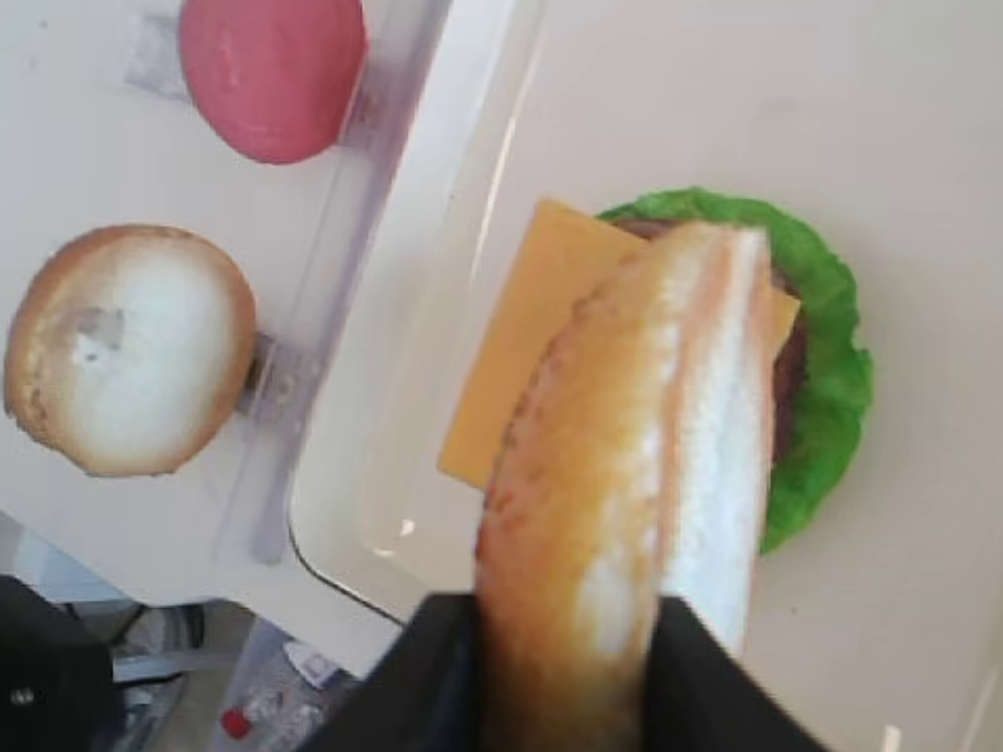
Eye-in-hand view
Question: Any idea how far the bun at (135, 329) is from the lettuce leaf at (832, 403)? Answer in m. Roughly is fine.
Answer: 0.24 metres

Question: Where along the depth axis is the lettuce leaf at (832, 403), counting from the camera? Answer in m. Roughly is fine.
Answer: 0.29 metres

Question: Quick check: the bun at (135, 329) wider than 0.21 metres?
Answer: no

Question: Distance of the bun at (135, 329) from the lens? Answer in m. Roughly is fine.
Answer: 0.37 metres

